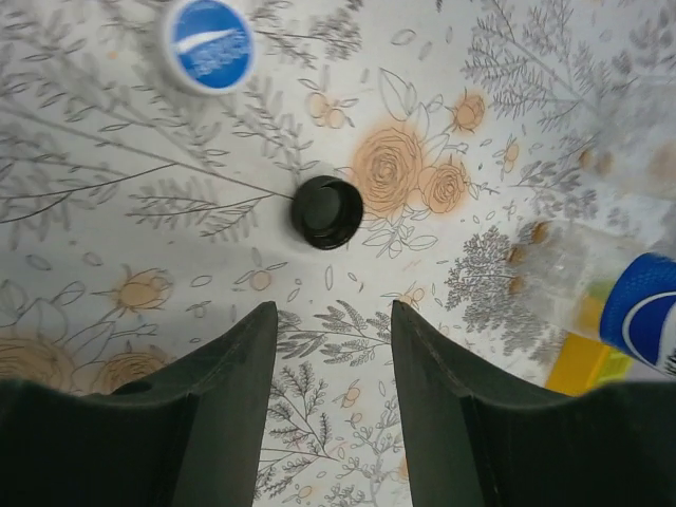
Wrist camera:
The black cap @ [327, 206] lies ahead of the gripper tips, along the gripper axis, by 5 centimeters.
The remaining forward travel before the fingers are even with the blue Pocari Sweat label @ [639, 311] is 3 centimeters.
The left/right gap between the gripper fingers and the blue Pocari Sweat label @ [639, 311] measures 15 centimeters to the right.
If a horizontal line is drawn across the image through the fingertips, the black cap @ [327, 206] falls above it.
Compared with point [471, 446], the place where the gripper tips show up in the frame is higher.
